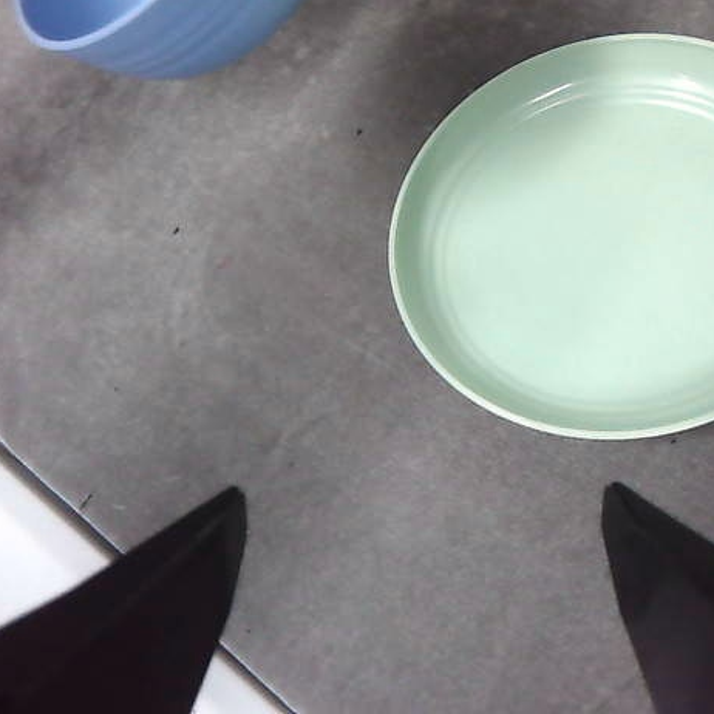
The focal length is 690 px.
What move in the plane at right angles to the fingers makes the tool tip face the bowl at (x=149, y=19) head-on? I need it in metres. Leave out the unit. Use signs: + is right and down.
-0.093, -0.088
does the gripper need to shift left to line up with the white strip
yes
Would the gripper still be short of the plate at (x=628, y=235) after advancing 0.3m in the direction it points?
no
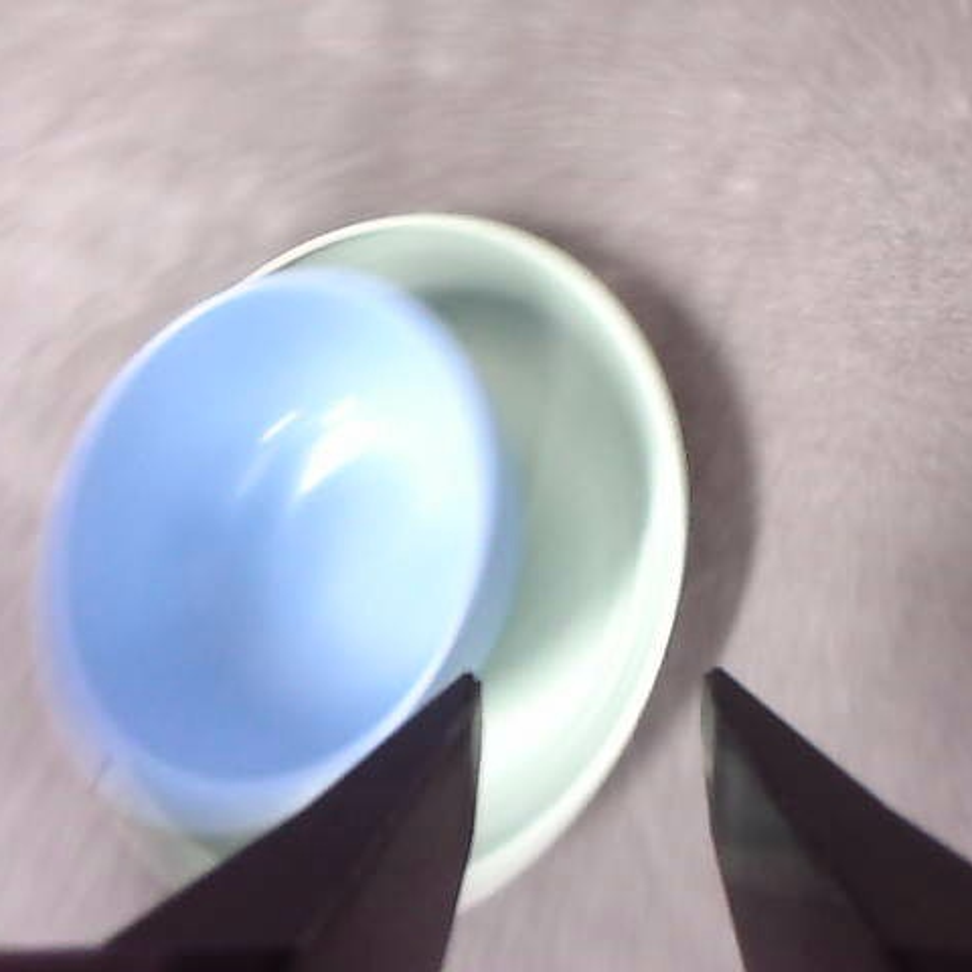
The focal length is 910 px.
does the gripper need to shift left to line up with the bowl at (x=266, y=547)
yes
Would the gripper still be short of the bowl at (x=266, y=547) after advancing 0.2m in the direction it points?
no
